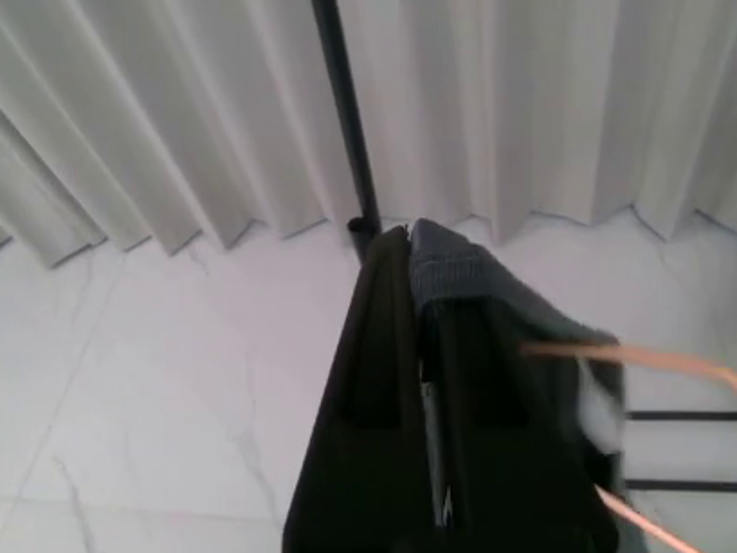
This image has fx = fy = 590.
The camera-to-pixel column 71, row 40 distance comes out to 1.21 metres.
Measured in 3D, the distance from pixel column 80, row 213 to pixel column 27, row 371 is 0.46 metres.
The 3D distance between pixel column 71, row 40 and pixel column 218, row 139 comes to 0.38 metres.
